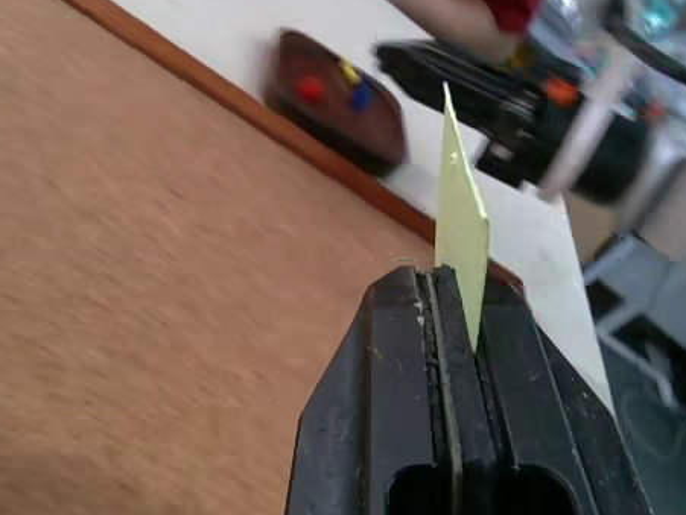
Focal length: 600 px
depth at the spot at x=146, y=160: 21.9 cm
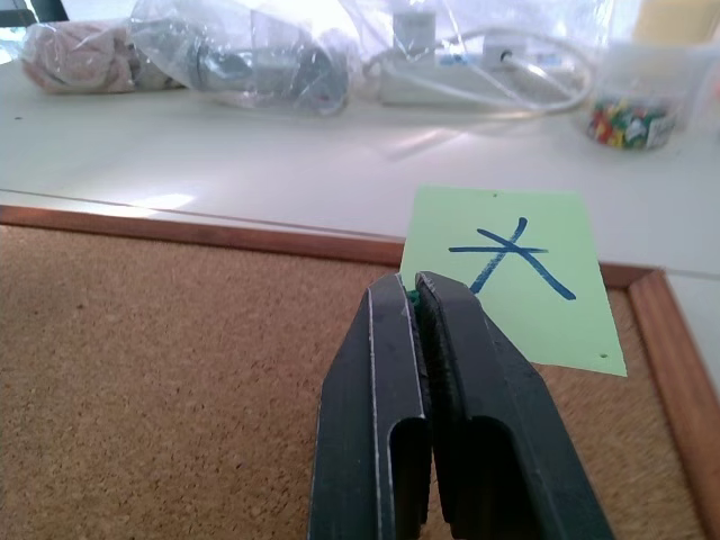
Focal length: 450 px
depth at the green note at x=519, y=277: 16.7 cm
